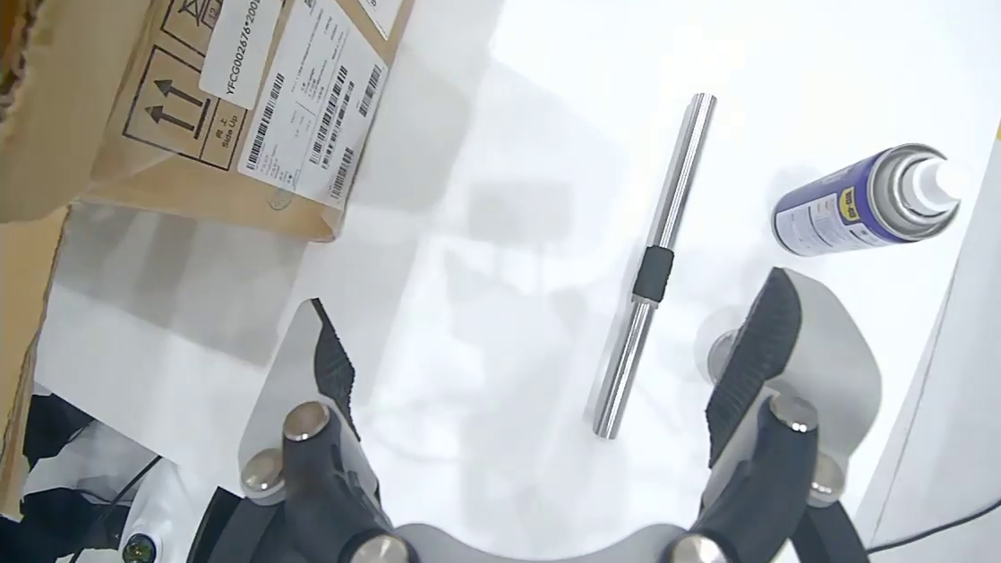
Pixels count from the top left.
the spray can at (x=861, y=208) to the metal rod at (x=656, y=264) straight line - 11.1 centimetres
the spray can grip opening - 4.0 centimetres
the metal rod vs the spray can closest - the spray can
